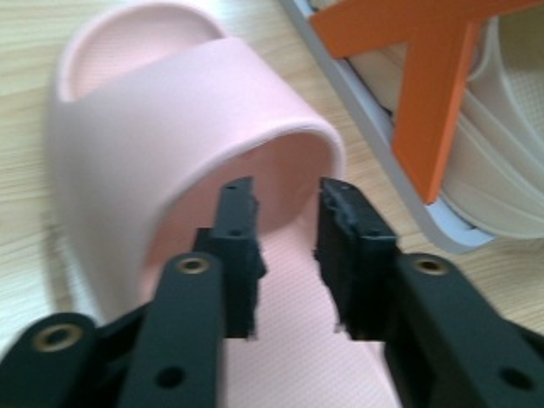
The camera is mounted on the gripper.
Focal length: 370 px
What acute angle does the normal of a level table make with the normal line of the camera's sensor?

31°

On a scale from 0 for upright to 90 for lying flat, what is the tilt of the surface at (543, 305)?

90°

